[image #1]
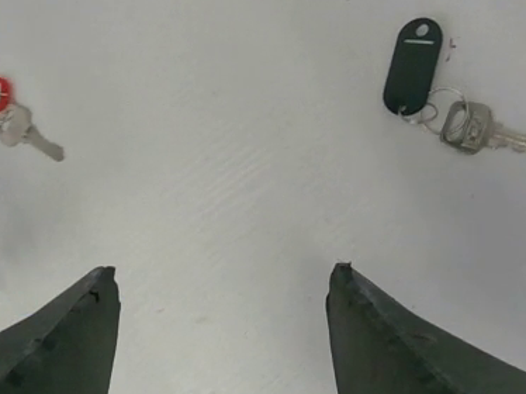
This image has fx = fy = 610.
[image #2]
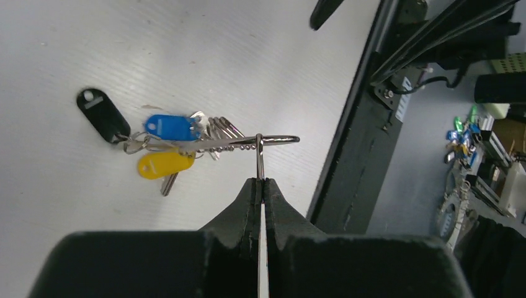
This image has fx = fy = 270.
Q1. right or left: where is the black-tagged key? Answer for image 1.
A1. Right.

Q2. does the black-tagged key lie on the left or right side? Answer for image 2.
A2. Left.

